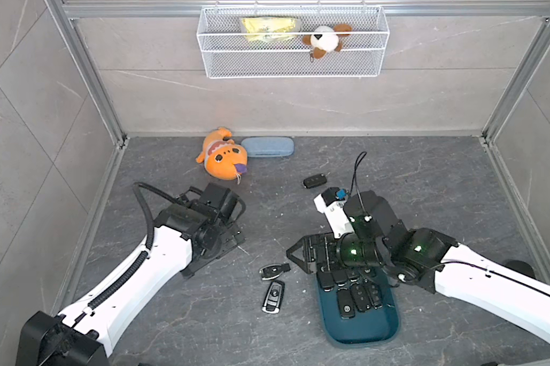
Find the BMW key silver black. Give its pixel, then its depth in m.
(274, 294), 0.886 m
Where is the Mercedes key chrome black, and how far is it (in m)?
(271, 271), 0.928 m
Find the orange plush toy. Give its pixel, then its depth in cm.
(224, 158), 106.2 cm
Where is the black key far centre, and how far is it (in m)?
(318, 180), 1.105 m
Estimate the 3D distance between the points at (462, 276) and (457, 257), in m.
0.03
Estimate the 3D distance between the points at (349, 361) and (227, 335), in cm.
26.5
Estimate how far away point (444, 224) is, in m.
1.02
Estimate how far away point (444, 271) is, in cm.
52.5
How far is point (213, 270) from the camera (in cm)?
94.5
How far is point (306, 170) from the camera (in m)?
1.14
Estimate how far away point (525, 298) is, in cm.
47.0
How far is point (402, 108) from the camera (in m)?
1.20
